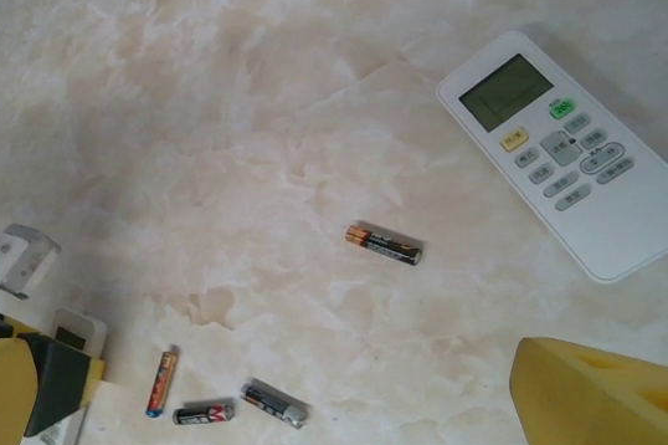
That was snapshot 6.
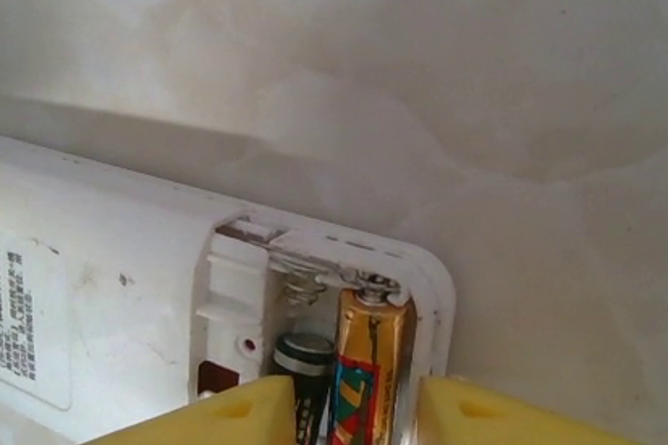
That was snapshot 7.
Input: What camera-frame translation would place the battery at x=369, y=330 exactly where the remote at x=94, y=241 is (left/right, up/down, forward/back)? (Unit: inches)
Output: 1.8 to the left, 0.4 up, 0.7 forward
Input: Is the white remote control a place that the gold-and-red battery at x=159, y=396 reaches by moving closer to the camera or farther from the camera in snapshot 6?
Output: closer
